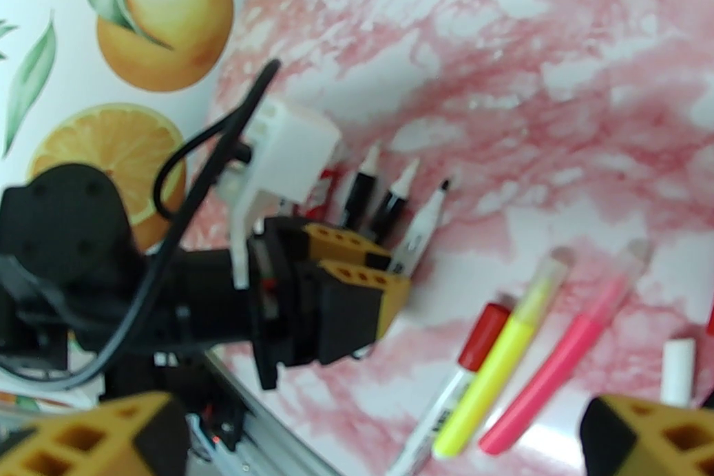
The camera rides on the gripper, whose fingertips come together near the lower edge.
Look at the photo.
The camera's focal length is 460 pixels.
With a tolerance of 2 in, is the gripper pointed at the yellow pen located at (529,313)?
No.
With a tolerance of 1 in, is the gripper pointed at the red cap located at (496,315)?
No.
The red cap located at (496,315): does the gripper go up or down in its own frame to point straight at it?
For pointing at the red cap located at (496,315), the required vertical shift in the tool frame is down.
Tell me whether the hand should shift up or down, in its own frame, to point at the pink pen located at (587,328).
In the end effector's frame, the vertical direction toward the pink pen located at (587,328) is down.
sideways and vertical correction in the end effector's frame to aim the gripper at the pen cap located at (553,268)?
The alignment correction needed for the pen cap located at (553,268) in the gripper's own frame is 3.2 in right and 1.6 in down.
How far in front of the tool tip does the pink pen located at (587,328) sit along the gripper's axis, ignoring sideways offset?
Around 3.5 in forward.
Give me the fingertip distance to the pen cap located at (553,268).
That's about 6.0 in.
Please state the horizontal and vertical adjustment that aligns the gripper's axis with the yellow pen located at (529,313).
It's 2.8 in right and 2.5 in down in the gripper's frame.
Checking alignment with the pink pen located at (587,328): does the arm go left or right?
Right, I think.
